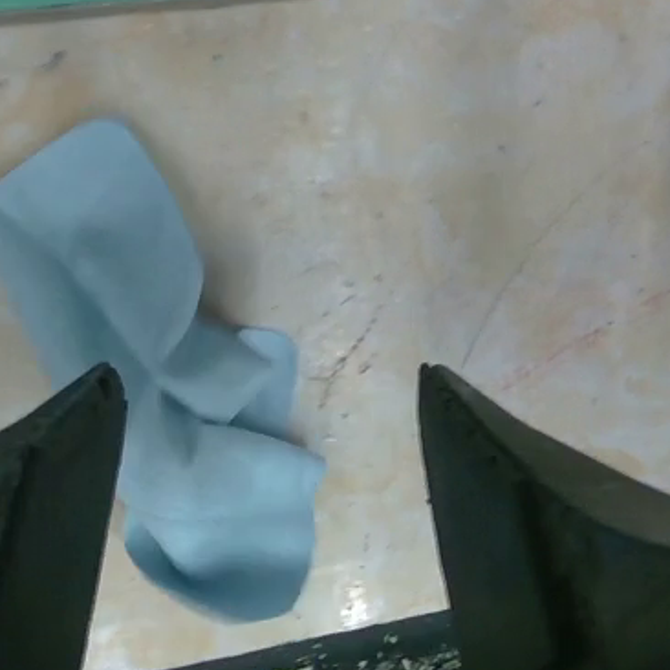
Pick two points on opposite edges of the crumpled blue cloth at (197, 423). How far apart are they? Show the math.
True size: about 14.4 cm
Edge pixels: (56, 141), (290, 607)
Size in the image = sqrt((290 - 56)^2 + (607 - 141)^2) = 521 px
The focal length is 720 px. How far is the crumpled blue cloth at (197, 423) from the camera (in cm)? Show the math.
Distance = focal length * true size / size in the image = 720 * 14.4 / 521 = 19.9 cm
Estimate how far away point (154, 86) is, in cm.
18.8
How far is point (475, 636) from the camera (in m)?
0.106
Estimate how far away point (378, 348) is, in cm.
22.0
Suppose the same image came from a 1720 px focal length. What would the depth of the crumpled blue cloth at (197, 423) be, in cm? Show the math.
Distance = focal length * true size / size in the image = 1720 * 14.4 / 521 = 47.5 cm
